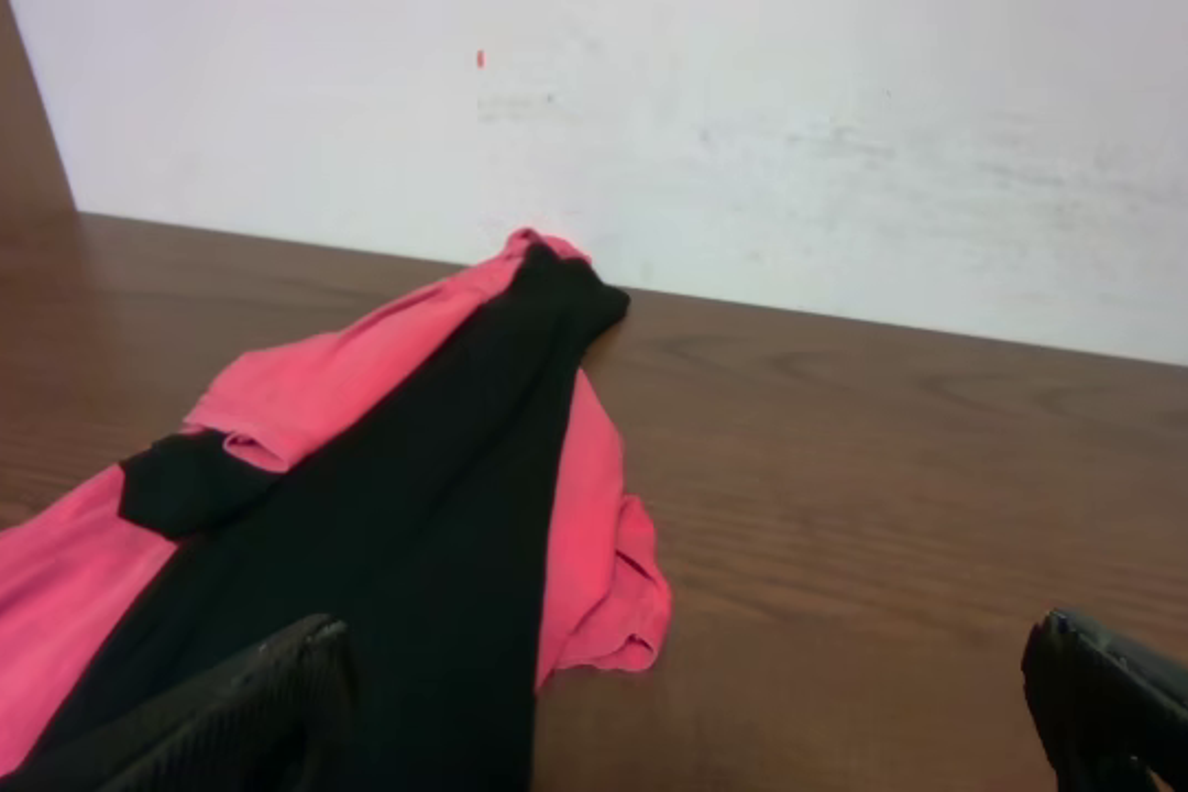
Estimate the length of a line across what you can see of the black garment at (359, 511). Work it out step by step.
True span ~ 17.9 cm
Endpoints: (128, 464), (544, 550)
Span in pixels = sqrt((544 - 128)**2 + (550 - 464)**2) = 425 px
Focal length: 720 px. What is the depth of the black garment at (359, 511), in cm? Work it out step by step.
Distance from the camera = focal length * true span / span in pixels = 720 * 17.9 / 425 = 30.3 cm
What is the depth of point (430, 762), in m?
0.23
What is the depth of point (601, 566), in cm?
31.3
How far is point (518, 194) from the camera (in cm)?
58.2
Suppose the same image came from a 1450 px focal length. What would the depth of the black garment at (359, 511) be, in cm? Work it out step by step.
Distance from the camera = focal length * true span / span in pixels = 1450 * 17.9 / 425 = 61.1 cm
